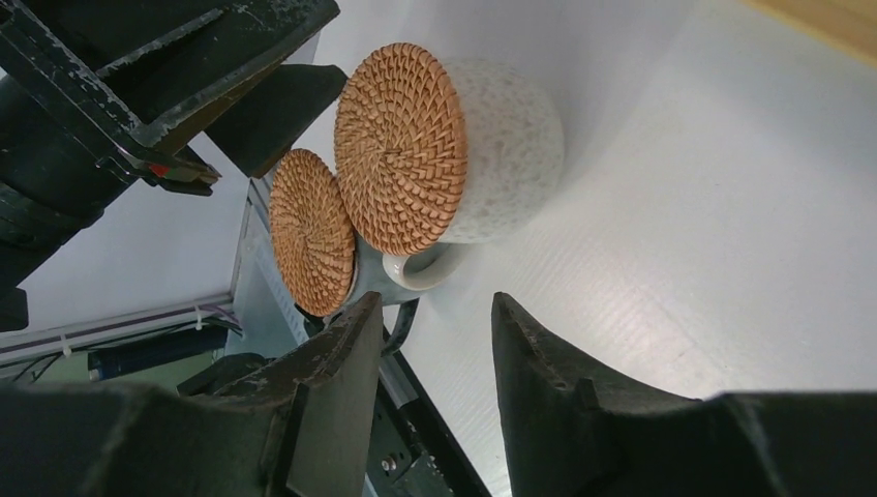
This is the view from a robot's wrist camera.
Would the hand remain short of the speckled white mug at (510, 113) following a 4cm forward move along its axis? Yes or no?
yes
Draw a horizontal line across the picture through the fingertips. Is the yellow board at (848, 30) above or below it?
In the picture, the yellow board at (848, 30) is above the fingertips.
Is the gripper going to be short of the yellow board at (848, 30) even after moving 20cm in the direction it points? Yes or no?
no
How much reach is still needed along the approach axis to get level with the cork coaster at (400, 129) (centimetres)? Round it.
Roughly 9cm ahead of the tips.
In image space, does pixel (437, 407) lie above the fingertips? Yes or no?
No.
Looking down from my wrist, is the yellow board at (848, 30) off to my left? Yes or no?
no
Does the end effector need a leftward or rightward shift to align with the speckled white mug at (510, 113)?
Should be right.
